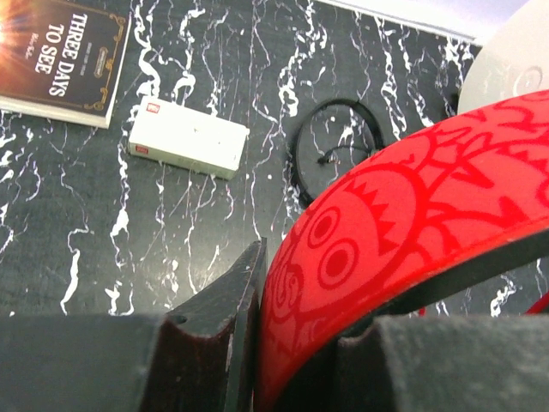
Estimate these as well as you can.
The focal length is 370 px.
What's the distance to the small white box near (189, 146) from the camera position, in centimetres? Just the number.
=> 38.3
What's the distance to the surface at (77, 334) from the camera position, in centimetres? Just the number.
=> 3.4
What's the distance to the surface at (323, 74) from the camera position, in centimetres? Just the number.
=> 50.7
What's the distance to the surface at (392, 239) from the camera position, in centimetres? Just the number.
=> 6.0
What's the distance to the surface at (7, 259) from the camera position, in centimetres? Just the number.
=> 33.8
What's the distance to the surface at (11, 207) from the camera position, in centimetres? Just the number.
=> 35.1
